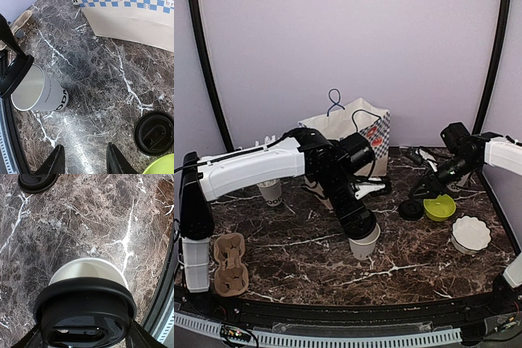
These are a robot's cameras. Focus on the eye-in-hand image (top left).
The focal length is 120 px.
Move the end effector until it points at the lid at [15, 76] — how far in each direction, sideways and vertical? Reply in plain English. Relative to where the gripper currently aims, the lid at [15, 76] lies 96 mm to the left and 34 mm up.
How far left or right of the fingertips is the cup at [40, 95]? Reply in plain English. The lateral shift required before the jaws line up with the cup at [40, 95] is 73 mm to the left.
